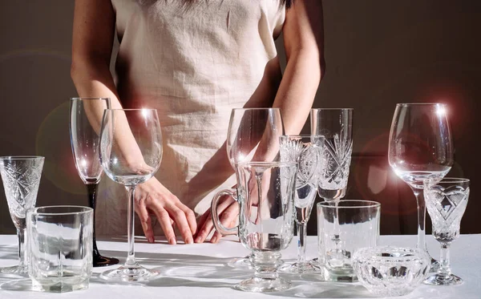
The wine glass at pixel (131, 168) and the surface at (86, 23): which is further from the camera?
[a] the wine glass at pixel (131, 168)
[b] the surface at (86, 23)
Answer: b
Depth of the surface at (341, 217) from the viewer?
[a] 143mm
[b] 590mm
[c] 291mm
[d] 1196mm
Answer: d
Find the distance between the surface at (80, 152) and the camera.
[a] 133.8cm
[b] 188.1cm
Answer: a
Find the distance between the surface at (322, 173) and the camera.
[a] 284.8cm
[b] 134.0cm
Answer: b
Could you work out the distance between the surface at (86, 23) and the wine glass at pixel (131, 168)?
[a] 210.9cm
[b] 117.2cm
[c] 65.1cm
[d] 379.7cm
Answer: c
